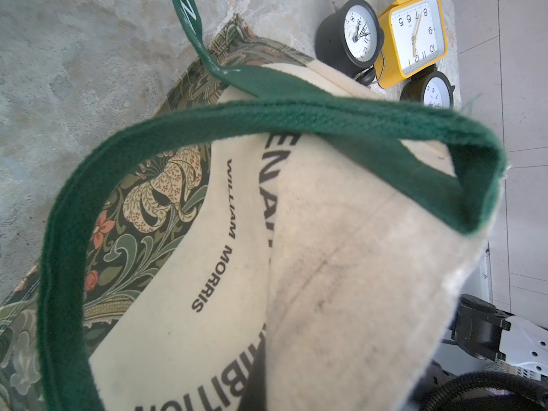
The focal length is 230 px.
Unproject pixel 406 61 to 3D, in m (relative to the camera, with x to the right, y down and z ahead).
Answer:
(0.247, -0.251, 0.425)

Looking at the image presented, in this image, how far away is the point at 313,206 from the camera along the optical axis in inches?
2.58

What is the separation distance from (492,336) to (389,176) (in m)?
0.528

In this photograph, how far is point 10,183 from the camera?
0.211 m

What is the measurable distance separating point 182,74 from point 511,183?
0.800m

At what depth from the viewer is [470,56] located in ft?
1.893

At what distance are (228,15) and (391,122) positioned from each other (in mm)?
316

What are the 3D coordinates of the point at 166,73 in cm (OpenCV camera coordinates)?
(-12.1, -13.9, 26.1)

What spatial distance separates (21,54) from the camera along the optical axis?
210 mm

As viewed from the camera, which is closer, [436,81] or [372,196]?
[372,196]

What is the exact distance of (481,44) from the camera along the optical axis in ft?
1.815

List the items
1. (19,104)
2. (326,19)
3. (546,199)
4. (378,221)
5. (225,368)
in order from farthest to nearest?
(546,199), (326,19), (19,104), (225,368), (378,221)

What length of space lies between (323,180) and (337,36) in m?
0.358

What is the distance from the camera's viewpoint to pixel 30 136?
0.215 metres

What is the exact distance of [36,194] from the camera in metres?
0.220

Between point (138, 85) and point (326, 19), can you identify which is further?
point (326, 19)

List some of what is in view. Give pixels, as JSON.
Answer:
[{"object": "green strap", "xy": [274, 114]}, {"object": "cream canvas bag", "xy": [345, 249]}]

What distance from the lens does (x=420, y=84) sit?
0.453m
